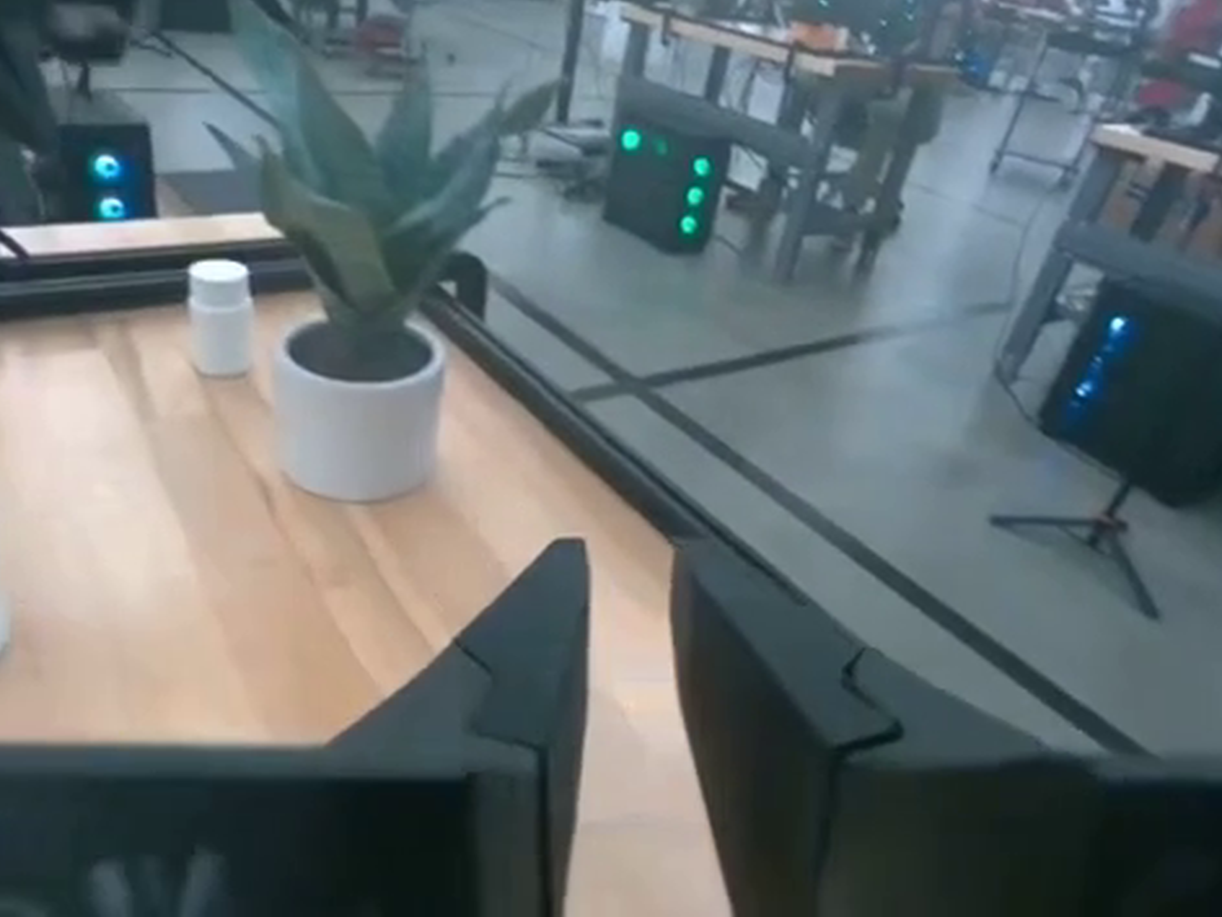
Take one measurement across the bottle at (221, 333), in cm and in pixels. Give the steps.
True size ≈ 7.7 cm
Opposite edges: (221, 260), (221, 376)
Size in the image = 376 - 260 = 116 px
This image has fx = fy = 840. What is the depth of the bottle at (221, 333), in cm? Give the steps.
Depth = focal length · true size / size in the image = 840 · 7.7 / 116 = 55.8 cm
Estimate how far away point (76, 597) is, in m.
0.383
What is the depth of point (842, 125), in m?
3.559
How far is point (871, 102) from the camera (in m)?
3.530
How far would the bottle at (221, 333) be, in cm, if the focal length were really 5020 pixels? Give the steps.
Depth = focal length · true size / size in the image = 5020 · 7.7 / 116 = 333.2 cm
